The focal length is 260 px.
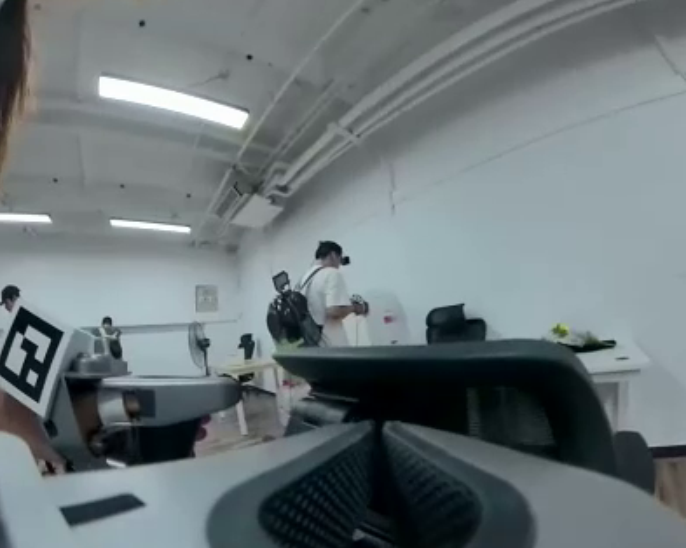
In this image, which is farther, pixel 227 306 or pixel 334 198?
pixel 227 306

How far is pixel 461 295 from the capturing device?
178.0cm

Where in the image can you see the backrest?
[468,365]

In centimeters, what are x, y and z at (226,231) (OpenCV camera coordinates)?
(-217.1, -79.4, 473.4)

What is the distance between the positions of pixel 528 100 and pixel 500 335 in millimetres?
1751

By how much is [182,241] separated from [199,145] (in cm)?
254.8

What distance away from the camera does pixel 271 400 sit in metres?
3.59

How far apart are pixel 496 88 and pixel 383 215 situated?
150.0cm

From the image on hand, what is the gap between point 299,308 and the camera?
1.55 m

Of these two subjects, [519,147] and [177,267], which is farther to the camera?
[177,267]

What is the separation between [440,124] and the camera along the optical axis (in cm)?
204.2

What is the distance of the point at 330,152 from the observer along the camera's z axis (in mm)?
2473

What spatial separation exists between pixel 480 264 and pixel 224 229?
13.896 feet

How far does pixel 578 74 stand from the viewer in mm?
1134

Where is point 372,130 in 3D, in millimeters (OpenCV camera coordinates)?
(235, -1279, 2159)

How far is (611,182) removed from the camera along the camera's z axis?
1.03 meters

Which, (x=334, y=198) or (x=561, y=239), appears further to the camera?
(x=334, y=198)

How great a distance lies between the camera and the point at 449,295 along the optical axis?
1861mm
